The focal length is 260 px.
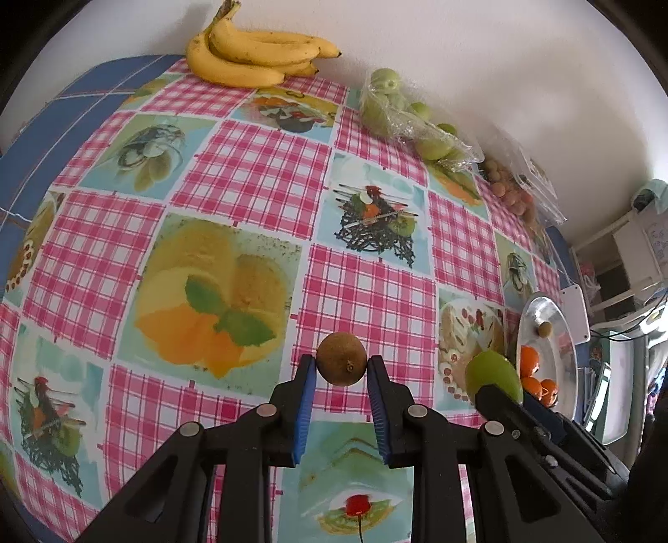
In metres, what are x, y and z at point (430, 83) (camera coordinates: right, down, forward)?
(0.148, -0.340, 0.289)

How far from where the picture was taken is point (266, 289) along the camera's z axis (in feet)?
0.559

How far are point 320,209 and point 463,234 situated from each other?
17.8 centimetres

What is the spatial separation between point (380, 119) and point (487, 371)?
10.98 inches

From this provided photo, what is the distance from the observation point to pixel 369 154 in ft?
0.839

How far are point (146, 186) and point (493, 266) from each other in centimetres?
38.2

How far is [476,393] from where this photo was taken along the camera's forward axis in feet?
0.437

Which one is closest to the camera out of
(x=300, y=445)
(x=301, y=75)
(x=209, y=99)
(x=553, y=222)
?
(x=300, y=445)

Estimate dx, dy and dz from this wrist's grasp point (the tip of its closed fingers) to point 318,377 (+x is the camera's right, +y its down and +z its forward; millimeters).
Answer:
(-13, 20, 32)

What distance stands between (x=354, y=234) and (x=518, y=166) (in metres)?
0.319

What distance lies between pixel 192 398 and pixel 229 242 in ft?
0.359

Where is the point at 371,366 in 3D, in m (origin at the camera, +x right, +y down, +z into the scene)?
(0.015, 0.032, 0.109)

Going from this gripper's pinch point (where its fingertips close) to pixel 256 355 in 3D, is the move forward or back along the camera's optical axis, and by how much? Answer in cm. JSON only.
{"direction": "forward", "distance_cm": 2.3}

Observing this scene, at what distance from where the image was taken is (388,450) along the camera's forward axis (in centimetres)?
6.5

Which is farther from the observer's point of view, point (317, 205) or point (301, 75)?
point (301, 75)

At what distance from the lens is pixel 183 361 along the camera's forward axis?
0.134 meters

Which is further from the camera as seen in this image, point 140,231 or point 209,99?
point 209,99

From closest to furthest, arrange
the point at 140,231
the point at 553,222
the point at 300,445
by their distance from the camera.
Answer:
the point at 300,445, the point at 140,231, the point at 553,222

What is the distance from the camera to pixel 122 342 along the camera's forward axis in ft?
0.394

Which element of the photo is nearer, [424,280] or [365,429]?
[365,429]

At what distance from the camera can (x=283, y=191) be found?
20.0 centimetres

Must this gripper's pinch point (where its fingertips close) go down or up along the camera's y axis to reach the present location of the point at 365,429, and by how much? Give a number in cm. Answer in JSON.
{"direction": "down", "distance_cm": 6.0}

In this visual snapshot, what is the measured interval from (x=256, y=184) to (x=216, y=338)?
129 mm

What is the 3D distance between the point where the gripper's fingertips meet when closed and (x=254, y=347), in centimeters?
5.9

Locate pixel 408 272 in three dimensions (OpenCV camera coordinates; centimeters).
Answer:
(6.2, -2.0, 22.1)

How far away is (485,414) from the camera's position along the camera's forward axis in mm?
115

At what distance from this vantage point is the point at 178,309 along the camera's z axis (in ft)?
0.469
